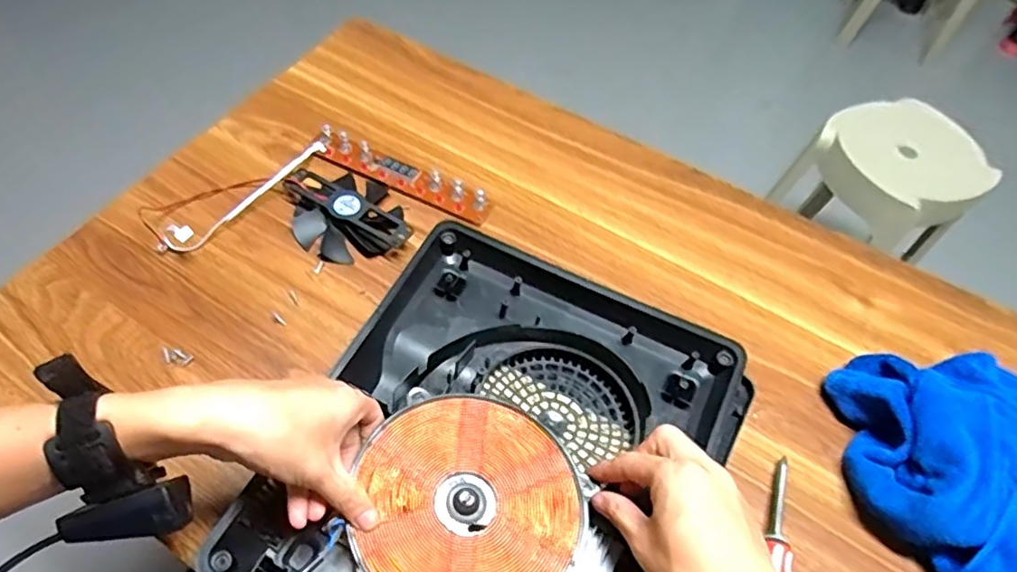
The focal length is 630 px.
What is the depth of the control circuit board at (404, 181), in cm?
62.8
